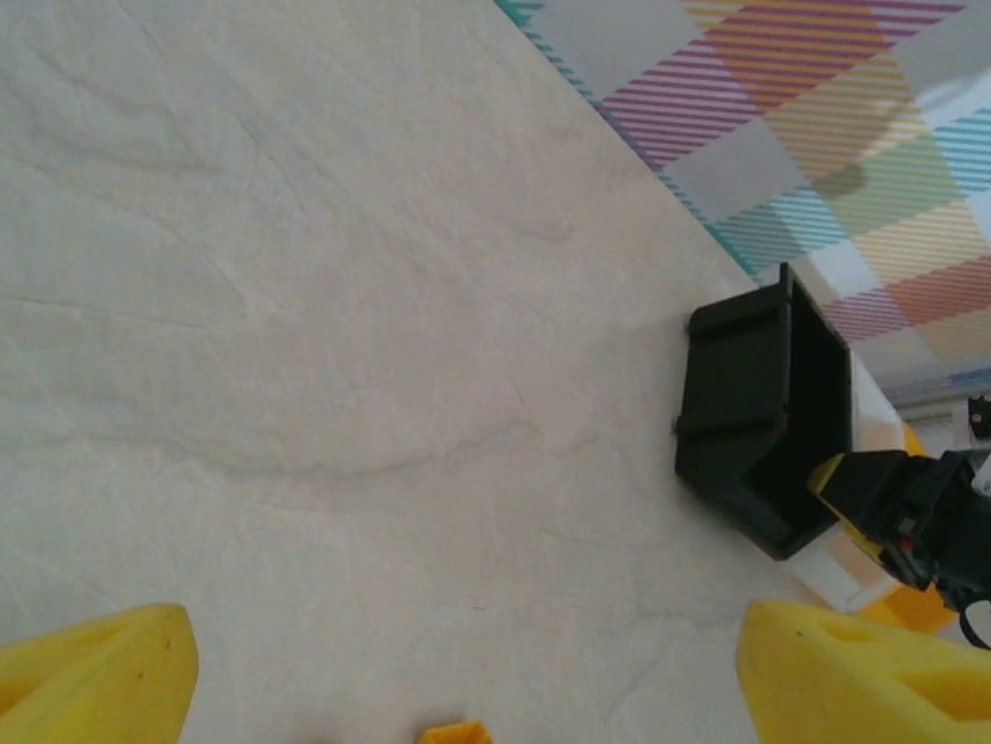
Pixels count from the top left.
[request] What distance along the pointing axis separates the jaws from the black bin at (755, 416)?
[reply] 0.289m
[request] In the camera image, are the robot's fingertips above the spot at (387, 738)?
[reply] yes
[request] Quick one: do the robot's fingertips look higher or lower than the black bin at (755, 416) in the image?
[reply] lower
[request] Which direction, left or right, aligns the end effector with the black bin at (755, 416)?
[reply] right
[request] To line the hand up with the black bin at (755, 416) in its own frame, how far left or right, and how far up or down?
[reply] right by 0.188m, down by 0.118m
